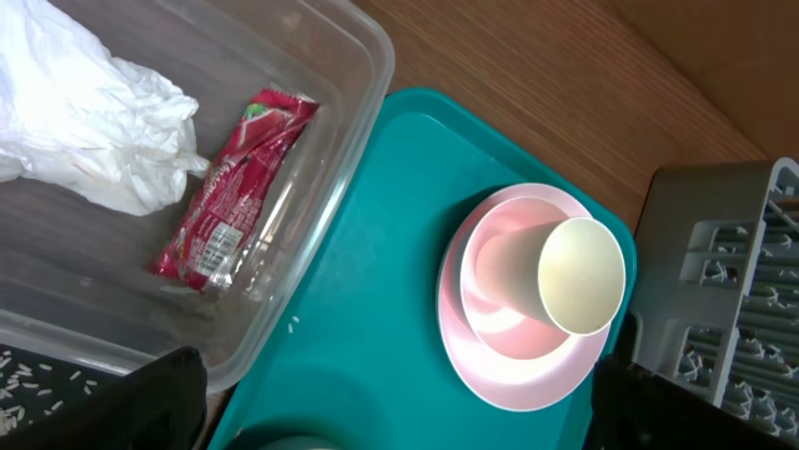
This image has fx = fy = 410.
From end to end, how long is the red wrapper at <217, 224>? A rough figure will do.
13 cm
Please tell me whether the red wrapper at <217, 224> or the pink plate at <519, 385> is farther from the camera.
The pink plate
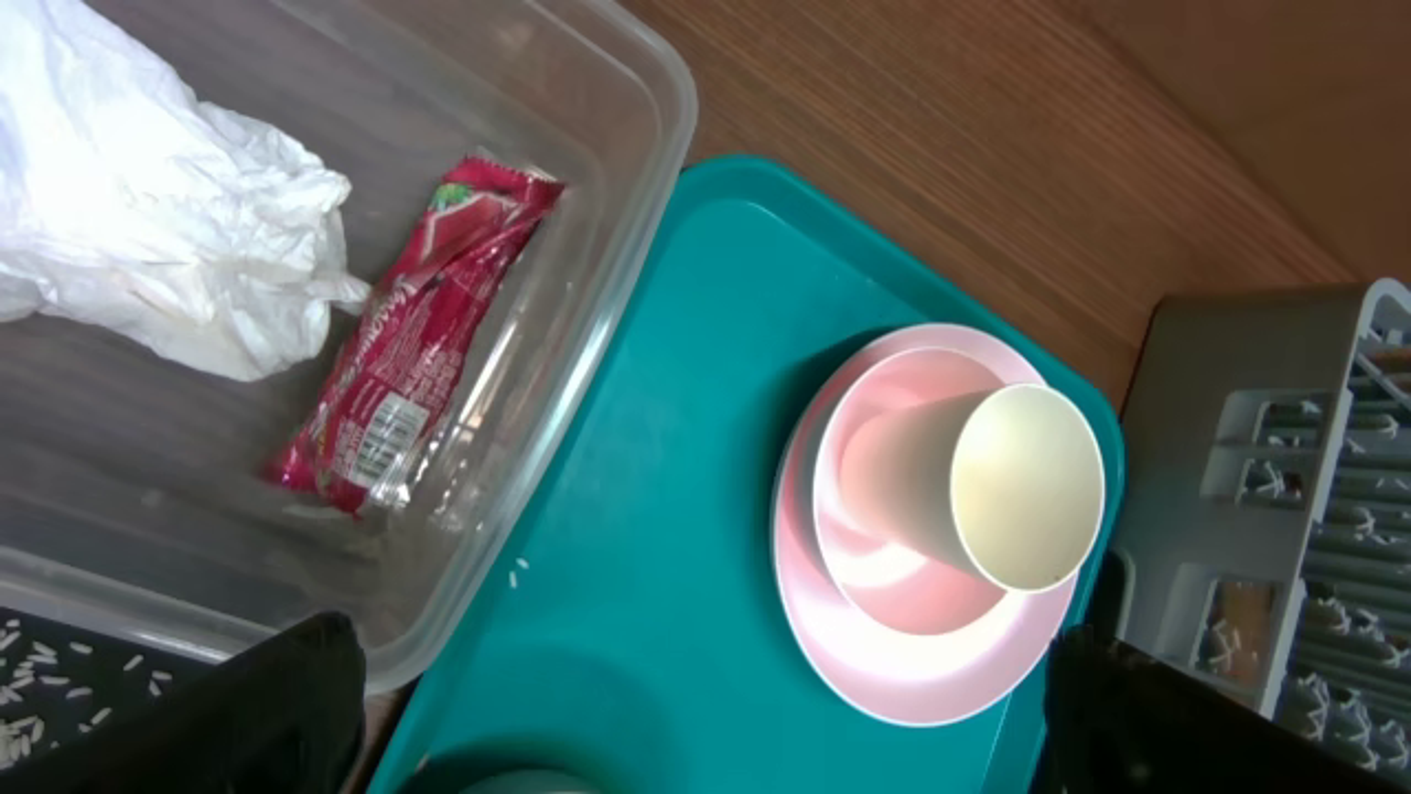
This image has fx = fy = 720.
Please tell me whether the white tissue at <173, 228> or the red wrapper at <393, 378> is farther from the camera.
The red wrapper
